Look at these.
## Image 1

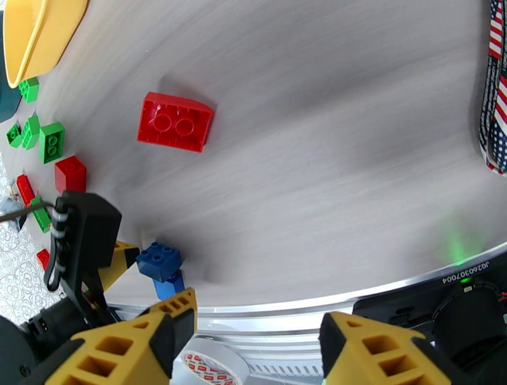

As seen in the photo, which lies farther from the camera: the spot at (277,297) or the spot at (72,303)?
spot at (277,297)
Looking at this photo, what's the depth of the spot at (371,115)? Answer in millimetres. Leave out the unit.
138
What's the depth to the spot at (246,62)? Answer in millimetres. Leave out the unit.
155
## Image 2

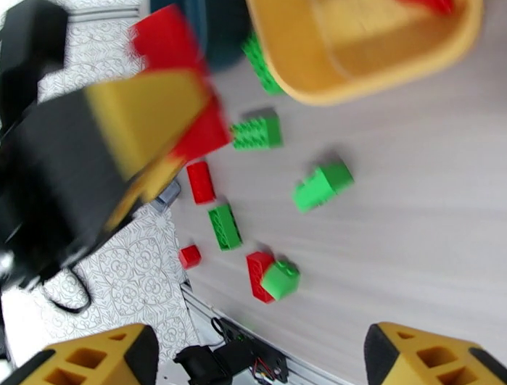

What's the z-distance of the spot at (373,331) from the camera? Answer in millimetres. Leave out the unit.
84
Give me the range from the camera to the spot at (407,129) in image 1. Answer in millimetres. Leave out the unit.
131
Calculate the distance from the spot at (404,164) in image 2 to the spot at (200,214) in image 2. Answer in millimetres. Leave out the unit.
385
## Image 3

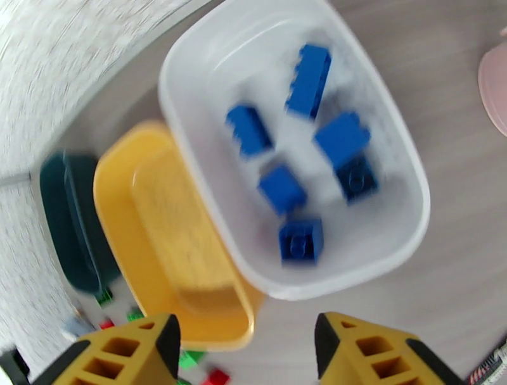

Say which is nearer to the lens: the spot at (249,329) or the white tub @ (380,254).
white tub @ (380,254)
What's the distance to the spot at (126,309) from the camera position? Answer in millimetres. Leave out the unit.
428
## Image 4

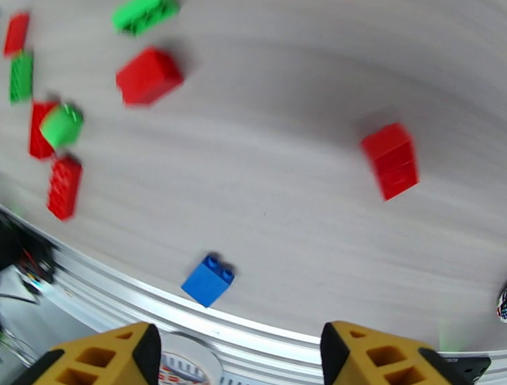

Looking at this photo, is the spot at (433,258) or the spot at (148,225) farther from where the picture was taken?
spot at (148,225)
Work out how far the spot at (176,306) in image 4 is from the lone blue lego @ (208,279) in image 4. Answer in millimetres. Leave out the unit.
70
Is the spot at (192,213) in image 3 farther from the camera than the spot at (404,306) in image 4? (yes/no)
yes
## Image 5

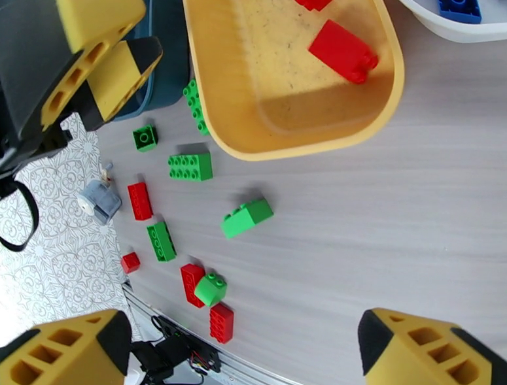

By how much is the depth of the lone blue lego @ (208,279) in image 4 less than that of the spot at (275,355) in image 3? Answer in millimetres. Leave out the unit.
76
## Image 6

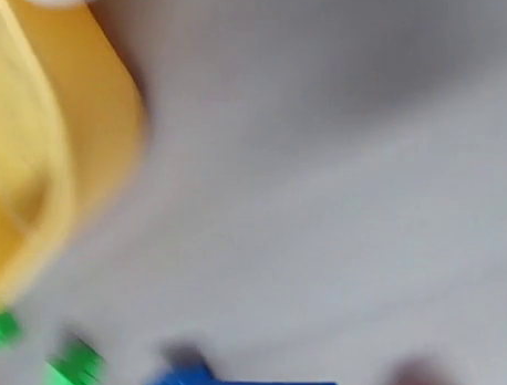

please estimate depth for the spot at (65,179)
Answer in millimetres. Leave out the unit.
152
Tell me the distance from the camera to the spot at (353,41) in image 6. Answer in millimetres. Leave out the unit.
161
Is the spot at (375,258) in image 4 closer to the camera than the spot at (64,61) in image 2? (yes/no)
no
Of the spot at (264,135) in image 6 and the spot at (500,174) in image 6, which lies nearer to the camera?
spot at (500,174) in image 6
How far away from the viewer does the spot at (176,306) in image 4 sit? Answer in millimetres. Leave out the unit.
268
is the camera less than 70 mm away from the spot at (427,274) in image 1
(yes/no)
no
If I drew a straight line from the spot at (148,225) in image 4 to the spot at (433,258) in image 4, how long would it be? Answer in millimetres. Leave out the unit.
257
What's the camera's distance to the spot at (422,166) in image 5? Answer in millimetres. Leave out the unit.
180
